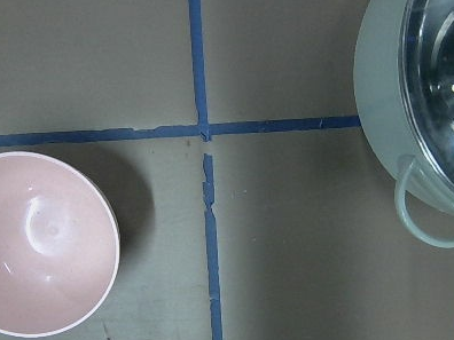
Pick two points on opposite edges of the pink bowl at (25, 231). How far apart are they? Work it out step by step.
True span ≈ 14.9 cm
Edge pixels: (24, 152), (24, 335)
Span in pixels = 335 − 152 = 183 px
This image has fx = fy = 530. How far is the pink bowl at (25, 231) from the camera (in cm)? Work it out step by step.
Depth = focal length × true span ÷ span in pixels = 530 × 14.9 ÷ 183 = 43.2 cm
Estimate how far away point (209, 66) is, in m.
0.460
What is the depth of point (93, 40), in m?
0.456
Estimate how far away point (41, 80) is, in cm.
46.2
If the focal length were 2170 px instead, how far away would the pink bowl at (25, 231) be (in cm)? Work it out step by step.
Depth = focal length × true span ÷ span in pixels = 2170 × 14.9 ÷ 183 = 176.7 cm
